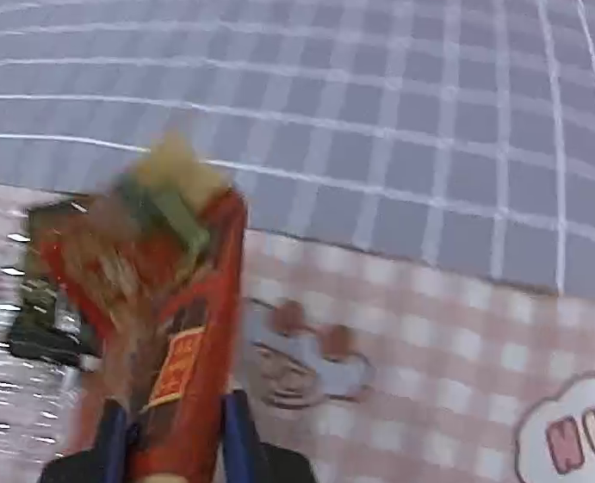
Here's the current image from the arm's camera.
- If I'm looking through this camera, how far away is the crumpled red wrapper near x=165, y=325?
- 0.130 metres
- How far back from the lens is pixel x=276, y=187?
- 0.272 metres
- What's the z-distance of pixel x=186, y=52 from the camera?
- 0.333 metres
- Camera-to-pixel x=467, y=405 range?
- 0.209 metres
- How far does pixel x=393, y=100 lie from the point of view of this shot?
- 0.293 metres
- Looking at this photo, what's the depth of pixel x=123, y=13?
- 0.368 metres
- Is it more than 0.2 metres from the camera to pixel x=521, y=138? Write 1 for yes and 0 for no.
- 1
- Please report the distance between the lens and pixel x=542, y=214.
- 0.249 metres
